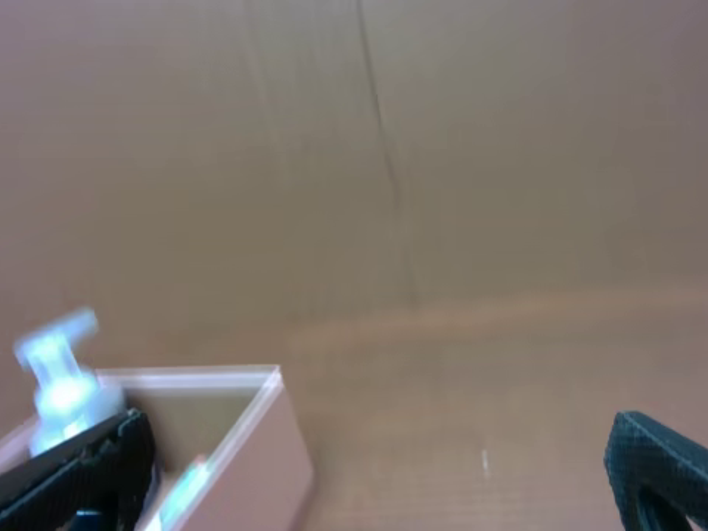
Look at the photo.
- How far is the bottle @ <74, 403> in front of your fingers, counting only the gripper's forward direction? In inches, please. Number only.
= 7.8
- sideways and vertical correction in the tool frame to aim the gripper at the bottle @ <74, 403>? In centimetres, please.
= left: 21.8; down: 16.4
